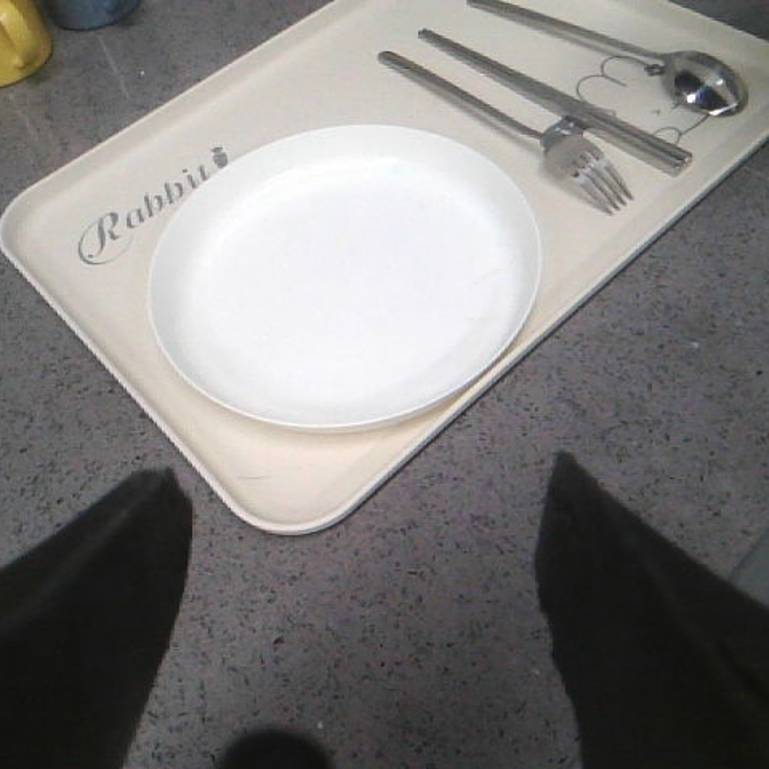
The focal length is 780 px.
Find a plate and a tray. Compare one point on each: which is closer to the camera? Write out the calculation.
Plate: at (346, 276), depth ≈ 38.0 cm
Tray: at (79, 231), depth ≈ 42.5 cm
Comparison: 38.0 < 42.5
Answer: plate
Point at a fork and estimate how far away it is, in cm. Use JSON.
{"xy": [574, 159], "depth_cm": 39.1}
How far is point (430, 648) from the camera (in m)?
0.282
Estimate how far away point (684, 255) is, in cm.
36.9
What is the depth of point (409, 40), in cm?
48.9
